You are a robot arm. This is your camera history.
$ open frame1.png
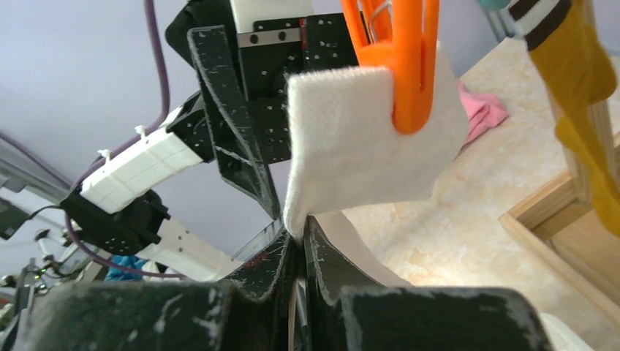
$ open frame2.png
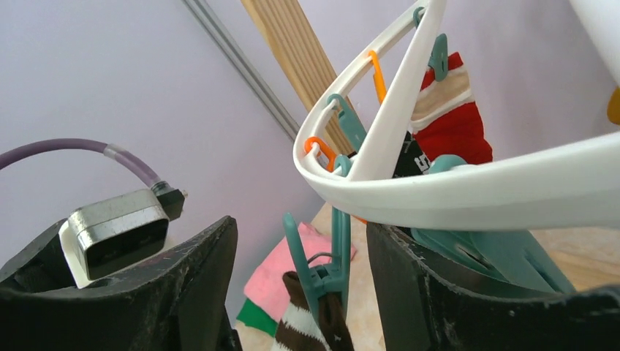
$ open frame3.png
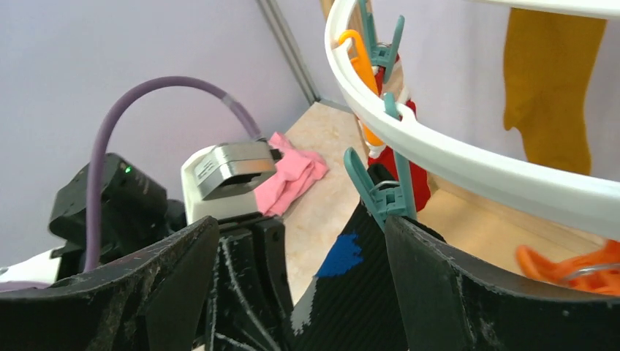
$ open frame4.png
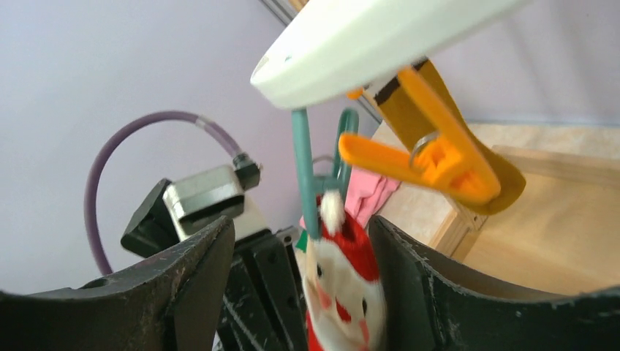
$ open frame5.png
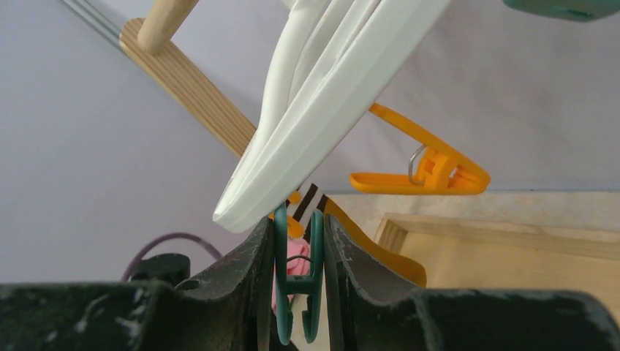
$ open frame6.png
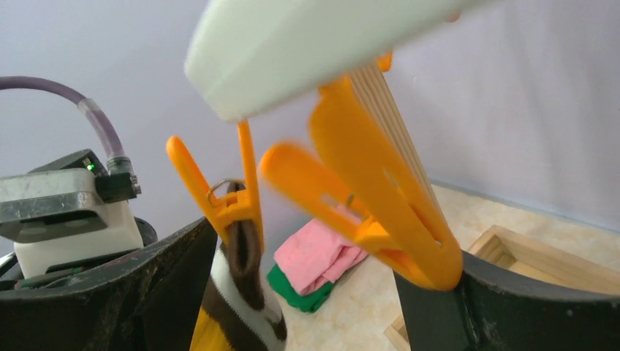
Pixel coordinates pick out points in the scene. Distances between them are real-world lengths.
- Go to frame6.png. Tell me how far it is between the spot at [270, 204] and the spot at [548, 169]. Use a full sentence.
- Taking depth into account, the spot at [270, 204] and the spot at [548, 169] are 58.3 cm apart.
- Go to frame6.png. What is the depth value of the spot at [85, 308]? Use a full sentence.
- From the lens, the spot at [85, 308] is about 6.1 cm away.
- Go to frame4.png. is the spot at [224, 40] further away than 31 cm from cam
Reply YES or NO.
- YES
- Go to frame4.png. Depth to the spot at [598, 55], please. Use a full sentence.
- Seen from the camera, the spot at [598, 55] lies at a depth of 41.2 cm.
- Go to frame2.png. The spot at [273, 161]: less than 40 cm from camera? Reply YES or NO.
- NO
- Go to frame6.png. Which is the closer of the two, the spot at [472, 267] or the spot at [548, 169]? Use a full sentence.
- In the depth comparison of the spot at [472, 267] and the spot at [548, 169], the closer one is the spot at [472, 267].
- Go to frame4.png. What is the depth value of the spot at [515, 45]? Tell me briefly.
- The camera depth at the spot at [515, 45] is 47.6 cm.
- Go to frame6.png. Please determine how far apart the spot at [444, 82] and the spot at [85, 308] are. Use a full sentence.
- Taking depth into account, the spot at [444, 82] and the spot at [85, 308] are 57.3 cm apart.
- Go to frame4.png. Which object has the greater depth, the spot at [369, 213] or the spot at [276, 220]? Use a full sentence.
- Comparing the spot at [369, 213] with the spot at [276, 220], the object at greater depth is the spot at [276, 220].
